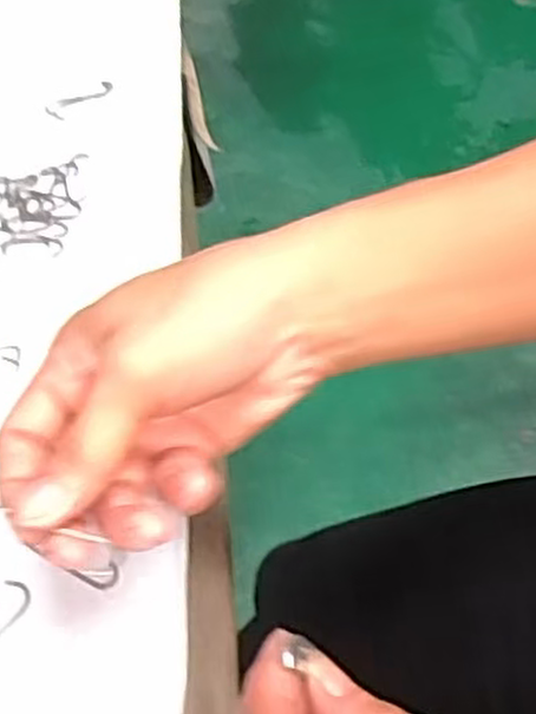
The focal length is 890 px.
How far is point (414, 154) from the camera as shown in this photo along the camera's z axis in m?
1.546

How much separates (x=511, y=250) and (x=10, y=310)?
24.3 cm

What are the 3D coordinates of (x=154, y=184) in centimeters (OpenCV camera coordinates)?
(-6.0, -9.1, 46.5)

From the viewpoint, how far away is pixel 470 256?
0.927 ft

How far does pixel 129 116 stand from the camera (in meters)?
0.494

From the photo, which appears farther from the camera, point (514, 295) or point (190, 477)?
point (514, 295)

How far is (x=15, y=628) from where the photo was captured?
336 mm

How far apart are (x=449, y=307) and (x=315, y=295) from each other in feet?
0.150

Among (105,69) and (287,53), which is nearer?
(105,69)

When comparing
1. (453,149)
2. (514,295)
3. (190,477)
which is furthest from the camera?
(453,149)

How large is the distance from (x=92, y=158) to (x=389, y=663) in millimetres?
323

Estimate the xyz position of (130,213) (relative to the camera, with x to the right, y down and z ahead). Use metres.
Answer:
(-0.071, -0.074, 0.456)

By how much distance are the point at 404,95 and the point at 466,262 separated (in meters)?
1.437

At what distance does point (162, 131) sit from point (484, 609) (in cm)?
30.9

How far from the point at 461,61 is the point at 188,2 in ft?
1.929

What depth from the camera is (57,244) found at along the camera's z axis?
0.446 metres

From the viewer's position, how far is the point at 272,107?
5.274ft

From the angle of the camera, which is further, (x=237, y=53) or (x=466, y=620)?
(x=237, y=53)

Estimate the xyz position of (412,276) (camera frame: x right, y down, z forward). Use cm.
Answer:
(4.4, -2.5, 27.8)

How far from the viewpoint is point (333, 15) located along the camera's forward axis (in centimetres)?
177.2

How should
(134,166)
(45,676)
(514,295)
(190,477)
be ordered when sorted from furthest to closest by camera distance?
1. (134,166)
2. (45,676)
3. (514,295)
4. (190,477)

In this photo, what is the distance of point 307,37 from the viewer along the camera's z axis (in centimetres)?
171.6

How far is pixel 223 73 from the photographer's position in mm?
1627
